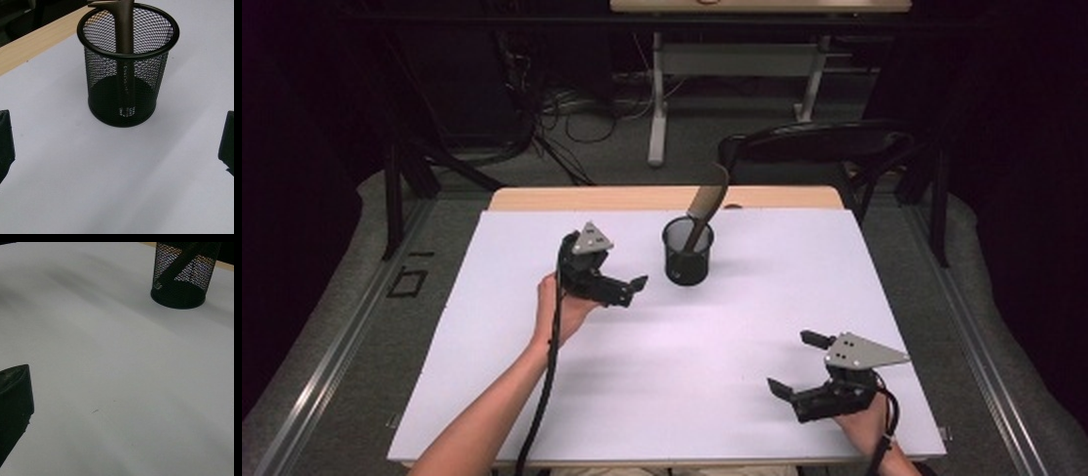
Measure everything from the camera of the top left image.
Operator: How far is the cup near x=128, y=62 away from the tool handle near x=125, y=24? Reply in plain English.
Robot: I'd say 5.7 cm.
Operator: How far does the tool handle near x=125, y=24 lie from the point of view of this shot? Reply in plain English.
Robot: About 20.4 cm from the camera.
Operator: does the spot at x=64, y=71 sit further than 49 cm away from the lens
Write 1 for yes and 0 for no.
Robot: 0
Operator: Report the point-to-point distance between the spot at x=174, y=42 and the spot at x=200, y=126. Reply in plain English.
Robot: Approximately 11.1 cm.
